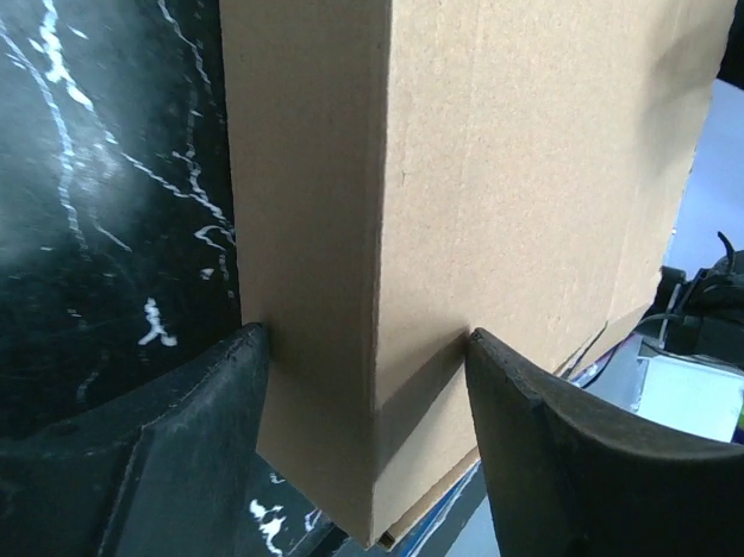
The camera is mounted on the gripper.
whats the distance to the brown corrugated cardboard box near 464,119 from the gripper fingers
Measure in centimeters. Approximately 6.7 cm.
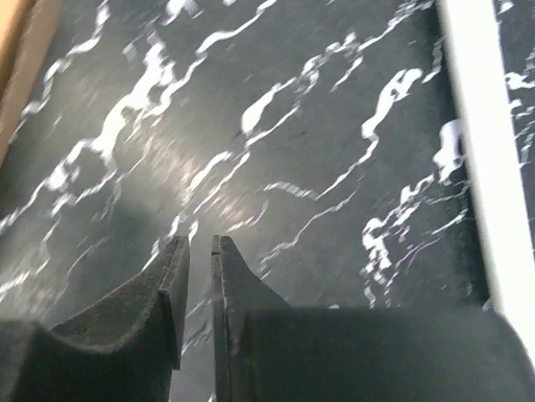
whats the distance to the white pipe near 465,4 from the gripper fingers
Measure in centimeters. Approximately 21.2 cm.
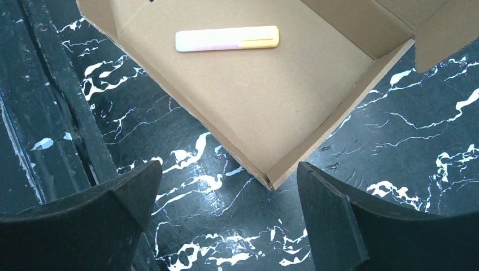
whats the distance to the box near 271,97 from the gripper fingers
Measure in centimeters. Approximately 15.2 cm.
